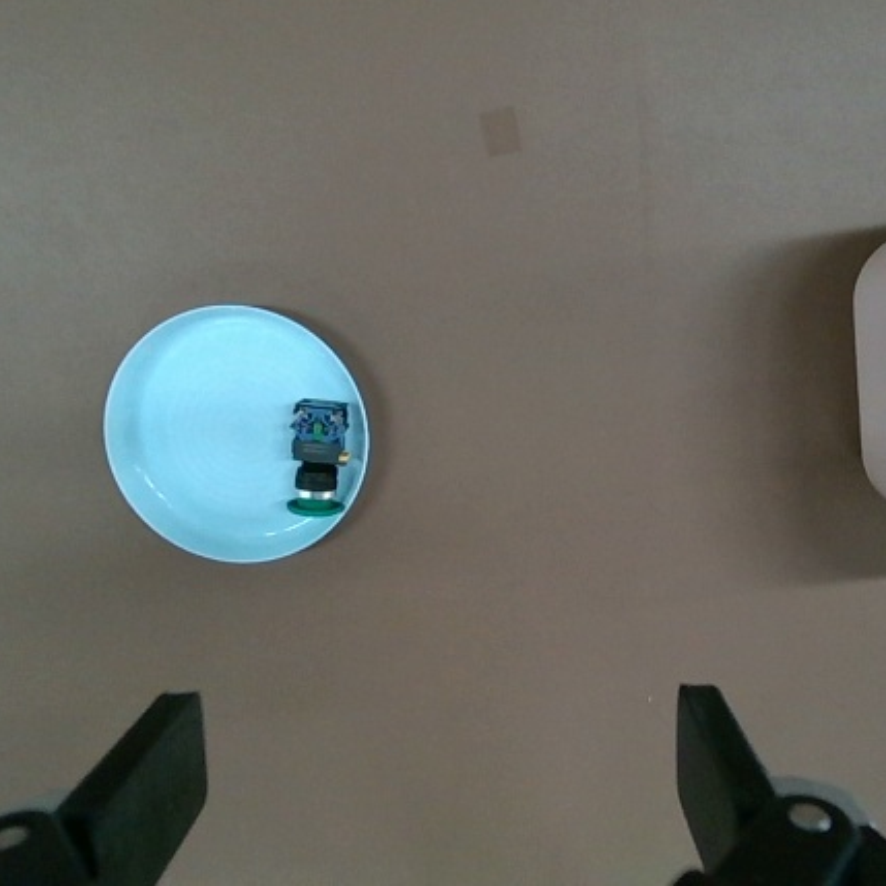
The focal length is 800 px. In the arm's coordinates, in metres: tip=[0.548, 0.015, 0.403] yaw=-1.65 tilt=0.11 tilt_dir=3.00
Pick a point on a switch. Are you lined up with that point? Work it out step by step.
Switch: at (323, 455)
Going straight down, the gripper lands at: (485, 374)
Offset right in the image ≈ -0.111 m
Offset up in the image ≈ -0.048 m
Image right, in the arm's axes = (cos(yaw), sin(yaw)) = (cos(-1.65), sin(-1.65)) = (-0.079, -0.997)
Image up, in the arm's axes = (-sin(yaw), cos(yaw)) = (0.997, -0.079)
Move = offset right × image right + offset up × image up = -0.111 × (-0.079, -0.997) + (-0.048) × (0.997, -0.079) = (-0.039, 0.114) m
New position = tip + move = (0.548, 0.015) + (-0.039, 0.114) = (0.509, 0.129) m
Length of the move = √((-0.039)² + 0.114²) = 0.120 m
Lined up (within 0.02 m)? 0.120 ≥ 0.02, so no
